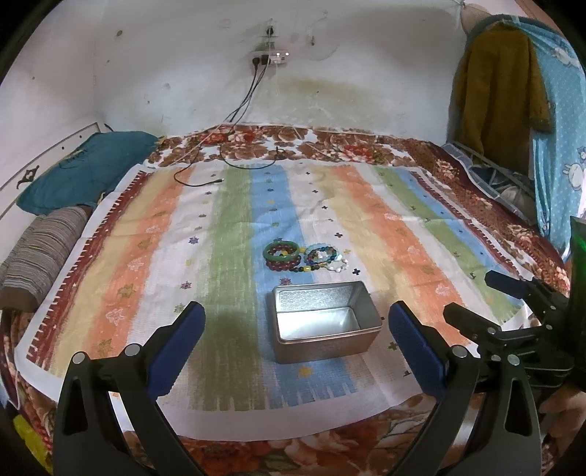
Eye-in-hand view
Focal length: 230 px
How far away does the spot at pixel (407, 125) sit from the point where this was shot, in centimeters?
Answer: 109.6 cm
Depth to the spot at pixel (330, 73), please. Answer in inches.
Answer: 34.7 in
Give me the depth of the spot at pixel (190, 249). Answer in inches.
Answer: 17.3 in
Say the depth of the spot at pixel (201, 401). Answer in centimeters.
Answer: 21.5 cm
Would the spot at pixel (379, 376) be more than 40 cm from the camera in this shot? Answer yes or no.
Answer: no
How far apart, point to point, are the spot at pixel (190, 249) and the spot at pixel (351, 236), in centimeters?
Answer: 36.6 cm
